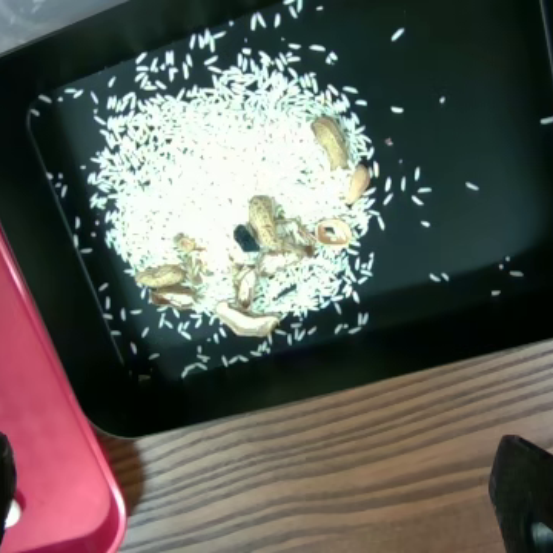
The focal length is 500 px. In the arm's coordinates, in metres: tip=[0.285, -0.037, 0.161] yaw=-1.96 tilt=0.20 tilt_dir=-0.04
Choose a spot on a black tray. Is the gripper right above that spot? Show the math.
Black tray: pixel (524, 60)
Going straight down, the gripper lands at: (276, 267)
Error right in the image ~ 0.110 m
Error up in the image ~ 0.097 m
Image right, in the arm's axes = (cos(yaw), sin(yaw)) = (cos(-1.96), sin(-1.96)) = (-0.379, -0.925)
Image up, in the arm's axes = (-sin(yaw), cos(yaw)) = (0.925, -0.379)
Move = error right * image right + error up * image up = 0.110 * (-0.379, -0.925) + 0.097 * (0.925, -0.379) = (0.048, -0.139) m
New position = tip + move = (0.285, -0.037) + (0.048, -0.139) = (0.333, -0.176) m
Length of the move = sqrt(0.048**2 + (-0.139)**2) = 0.147 m
Lined up (within 0.02 m)? 0.147 >= 0.02, so no
